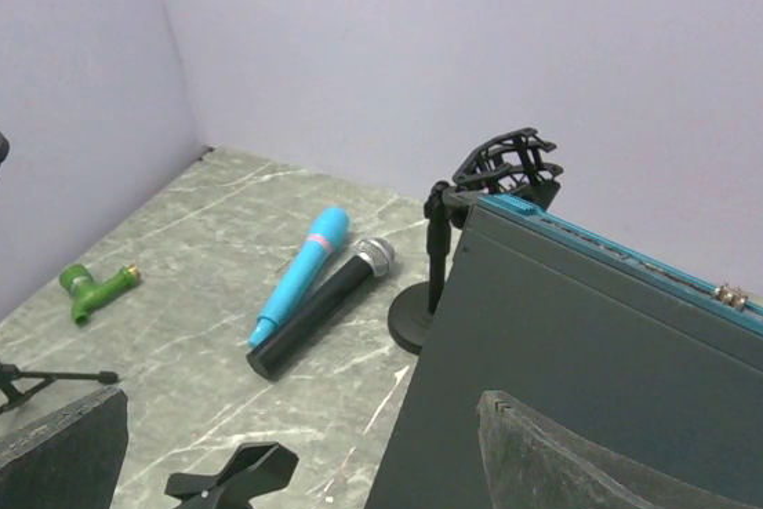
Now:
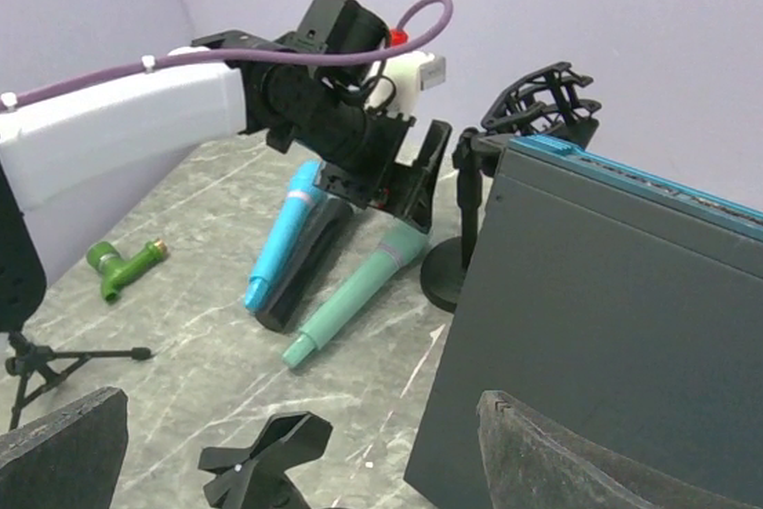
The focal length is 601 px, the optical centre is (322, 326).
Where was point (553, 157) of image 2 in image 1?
[517, 217]
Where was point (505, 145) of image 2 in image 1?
[474, 202]
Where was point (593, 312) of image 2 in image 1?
[548, 362]
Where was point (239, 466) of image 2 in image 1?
[206, 493]
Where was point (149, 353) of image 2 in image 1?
[116, 378]
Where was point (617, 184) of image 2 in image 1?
[573, 245]
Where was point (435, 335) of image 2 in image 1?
[399, 376]
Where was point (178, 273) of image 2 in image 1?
[150, 300]
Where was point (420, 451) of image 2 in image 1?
[379, 488]
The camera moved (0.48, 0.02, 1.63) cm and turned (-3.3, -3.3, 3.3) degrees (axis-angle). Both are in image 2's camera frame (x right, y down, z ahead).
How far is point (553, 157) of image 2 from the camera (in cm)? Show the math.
Match in image 1: (517, 217)
Lens distortion: small
Without the rotation = (517, 217) rotated by (3.3, 3.3, -3.3) degrees = (551, 166)
Disparity in y = 166 − 157 = 9 px, too small to triangulate
Estimated depth ≈ 33.7 cm
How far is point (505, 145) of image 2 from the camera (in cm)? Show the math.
Match in image 1: (474, 202)
Lens distortion: small
Without the rotation = (474, 202) rotated by (3.3, 3.3, -3.3) degrees = (505, 153)
Disparity in y = 153 − 145 = 8 px, too small to triangulate
Estimated depth ≈ 35.4 cm
